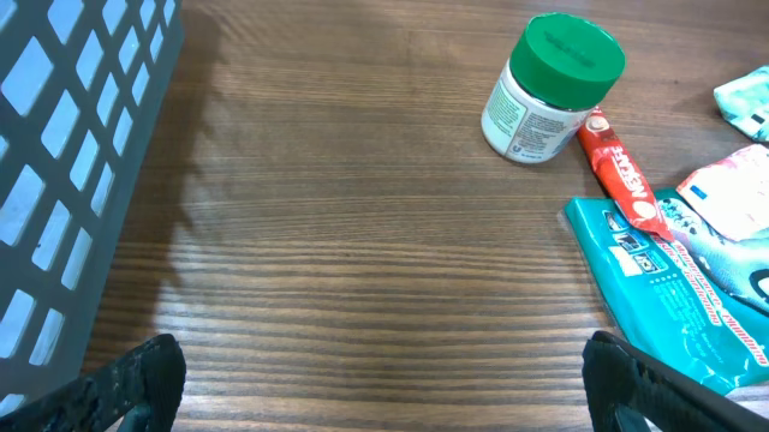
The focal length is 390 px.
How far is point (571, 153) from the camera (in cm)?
31.1
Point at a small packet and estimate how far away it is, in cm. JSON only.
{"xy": [725, 191], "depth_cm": 27.0}
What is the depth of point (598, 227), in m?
0.260
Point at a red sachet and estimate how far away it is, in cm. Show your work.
Location: (615, 167)
Endpoints: (608, 191), (640, 170)
Size in the image = sqrt((640 - 608)**2 + (191 - 170)**2) = 38 px
Actual size ~ 2.9 cm
Distance = focal length * actual size / size in the image = 390 * 2.9 / 38 = 29.8 cm
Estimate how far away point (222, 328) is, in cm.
21.1
